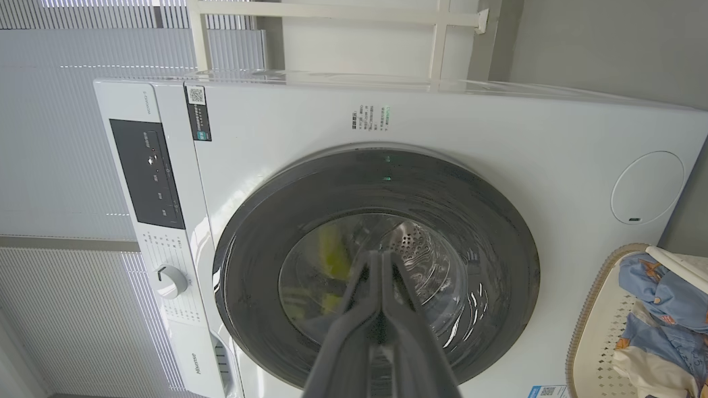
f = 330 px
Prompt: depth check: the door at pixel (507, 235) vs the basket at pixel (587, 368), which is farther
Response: The basket

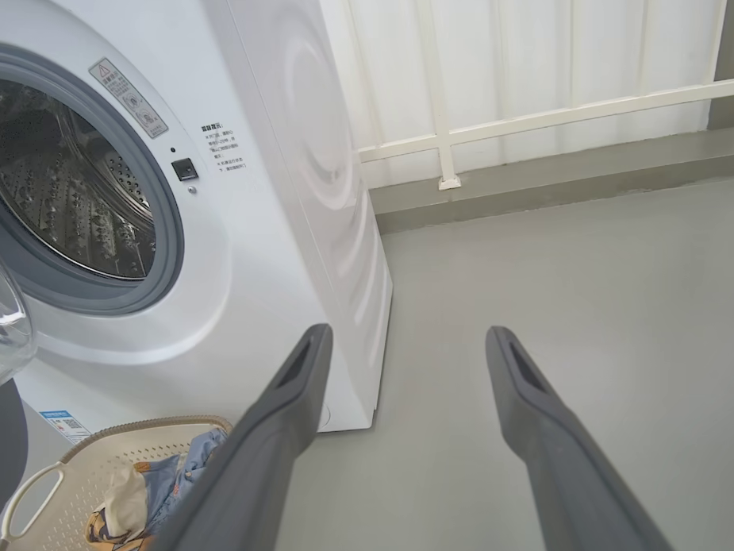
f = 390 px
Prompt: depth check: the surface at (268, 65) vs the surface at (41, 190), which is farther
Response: The surface at (41, 190)

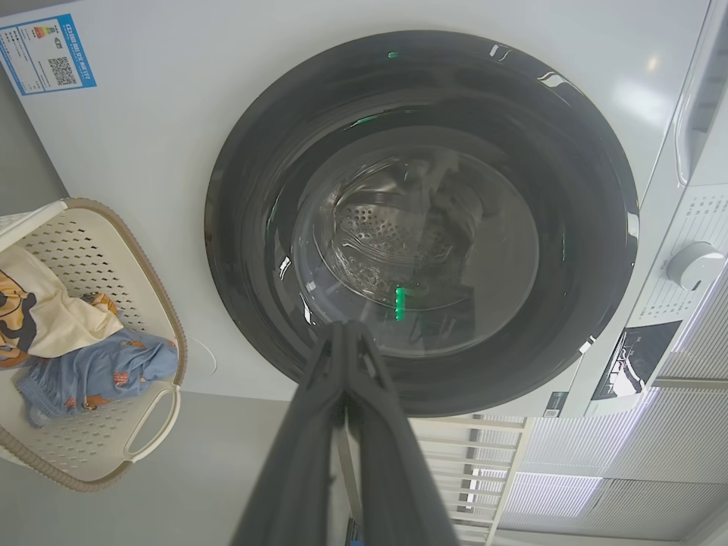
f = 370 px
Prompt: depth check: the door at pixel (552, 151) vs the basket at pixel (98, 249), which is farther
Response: The basket

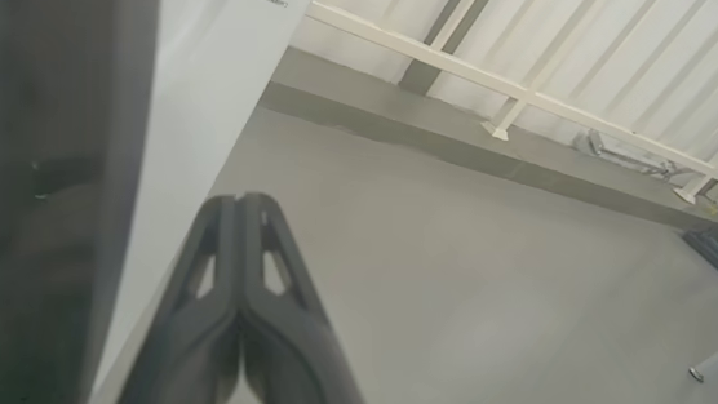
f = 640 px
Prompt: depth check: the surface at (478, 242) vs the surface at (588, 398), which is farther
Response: The surface at (478, 242)

